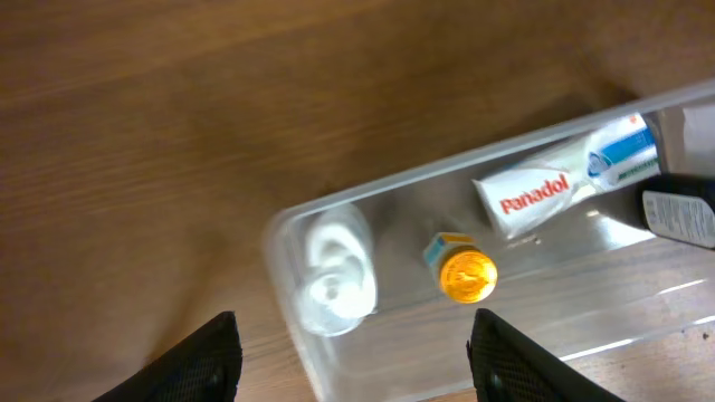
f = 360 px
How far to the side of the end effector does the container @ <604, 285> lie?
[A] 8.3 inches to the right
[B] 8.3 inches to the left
[A]
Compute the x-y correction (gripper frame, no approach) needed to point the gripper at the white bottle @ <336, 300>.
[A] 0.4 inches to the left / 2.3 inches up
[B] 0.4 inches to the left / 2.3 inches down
[B]
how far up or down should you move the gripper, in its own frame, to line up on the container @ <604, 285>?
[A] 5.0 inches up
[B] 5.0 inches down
[B]
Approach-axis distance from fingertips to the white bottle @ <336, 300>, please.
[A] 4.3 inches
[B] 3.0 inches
[B]
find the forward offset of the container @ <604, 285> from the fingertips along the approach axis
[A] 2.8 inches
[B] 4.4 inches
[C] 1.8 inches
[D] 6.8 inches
[D]
